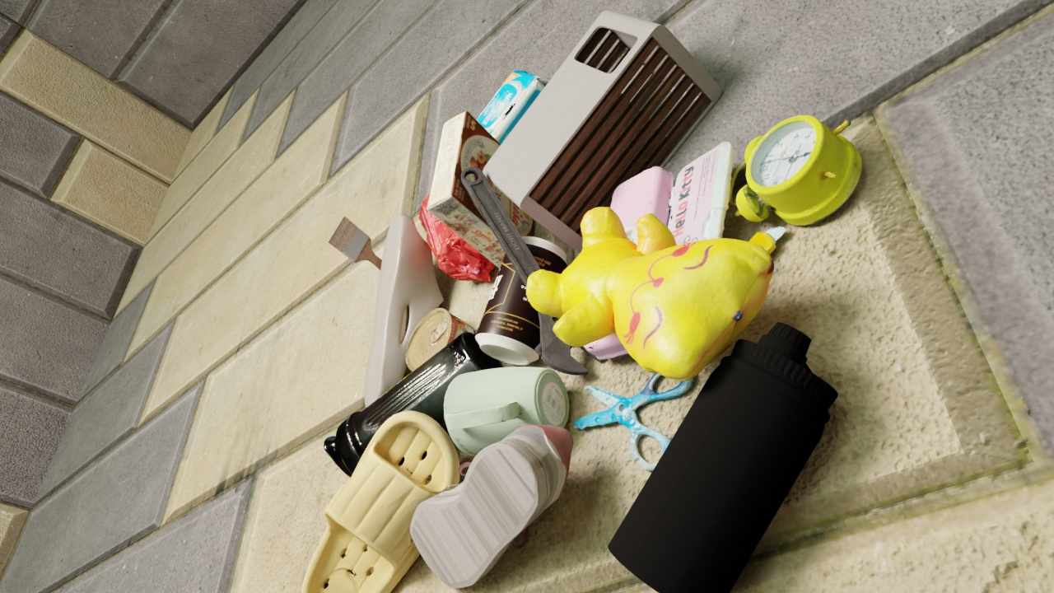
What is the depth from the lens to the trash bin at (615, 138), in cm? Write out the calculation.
Opposite edges: (676, 38), (531, 218)
Real size across the line of sight: about 25.5 cm
Size in the image = sqrt((676 - 531)^2 + (218 - 38)^2) = 231 px
Focal length: about 760 px
Distance from the camera = focal length * real size / size in the image = 760 * 25.5 / 231 = 83.9 cm
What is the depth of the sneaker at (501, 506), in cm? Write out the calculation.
Opposite edges: (425, 563), (568, 432)
Real size across the line of sight: about 18.1 cm
Size in the image = sqrt((568 - 425)^2 + (563 - 432)^2) = 194 px
Distance from the camera = focal length * real size / size in the image = 760 * 18.1 / 194 = 70.9 cm
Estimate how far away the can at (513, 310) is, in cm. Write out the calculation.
Opposite edges: (540, 237), (503, 365)
Real size across the line of sight: about 14.5 cm
Size in the image = sqrt((540 - 503)^2 + (365 - 237)^2) = 133 px
Distance from the camera = focal length * real size / size in the image = 760 * 14.5 / 133 = 82.9 cm
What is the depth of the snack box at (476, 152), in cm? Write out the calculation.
Opposite edges: (440, 138), (531, 230)
Real size across the line of sight: about 15.7 cm
Size in the image = sqrt((531 - 440)^2 + (230 - 138)^2) = 129 px
Distance from the camera = focal length * real size / size in the image = 760 * 15.7 / 129 = 92.5 cm
